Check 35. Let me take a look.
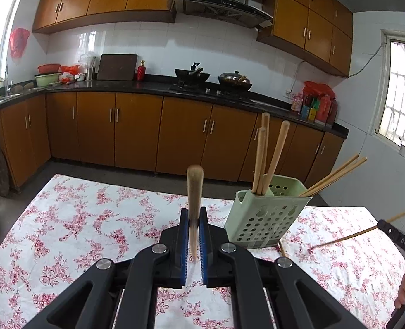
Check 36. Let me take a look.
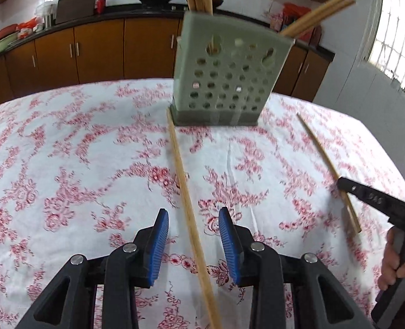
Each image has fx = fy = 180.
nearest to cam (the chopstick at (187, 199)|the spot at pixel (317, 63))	chopstick at (187, 199)
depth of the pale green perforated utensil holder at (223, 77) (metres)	0.19
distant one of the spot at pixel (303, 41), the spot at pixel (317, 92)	spot at pixel (317, 92)
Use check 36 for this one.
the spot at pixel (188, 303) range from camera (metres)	0.10
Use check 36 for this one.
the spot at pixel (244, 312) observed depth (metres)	0.10
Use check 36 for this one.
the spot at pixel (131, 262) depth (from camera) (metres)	0.07
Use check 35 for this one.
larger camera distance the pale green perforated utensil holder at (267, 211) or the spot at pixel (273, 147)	spot at pixel (273, 147)
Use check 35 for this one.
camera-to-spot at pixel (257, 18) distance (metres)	1.18
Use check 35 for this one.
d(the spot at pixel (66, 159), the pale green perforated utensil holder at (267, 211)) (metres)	1.93
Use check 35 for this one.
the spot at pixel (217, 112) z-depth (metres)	1.36
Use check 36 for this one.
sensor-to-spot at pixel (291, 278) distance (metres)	0.06
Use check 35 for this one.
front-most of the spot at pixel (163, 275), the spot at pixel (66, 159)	spot at pixel (163, 275)
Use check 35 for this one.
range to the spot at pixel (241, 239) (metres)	0.31
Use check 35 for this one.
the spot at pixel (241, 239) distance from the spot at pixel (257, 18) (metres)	1.75
